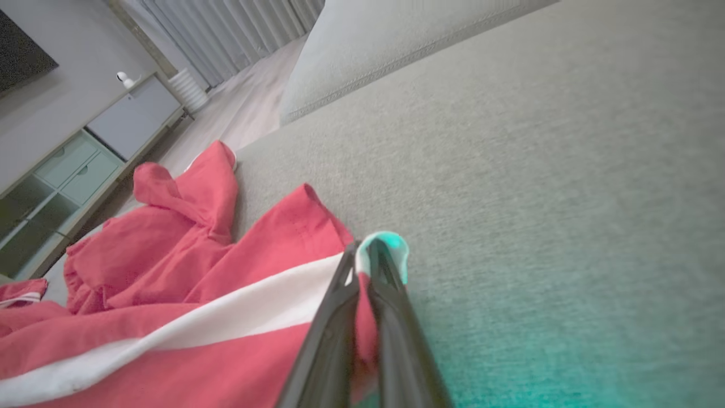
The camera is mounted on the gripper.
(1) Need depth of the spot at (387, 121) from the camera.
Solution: ~20.5 centimetres
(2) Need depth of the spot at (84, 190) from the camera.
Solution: ~167.8 centimetres
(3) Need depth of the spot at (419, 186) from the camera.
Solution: ~14.8 centimetres
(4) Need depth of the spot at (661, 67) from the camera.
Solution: ~13.1 centimetres
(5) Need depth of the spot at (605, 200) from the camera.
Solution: ~10.3 centimetres
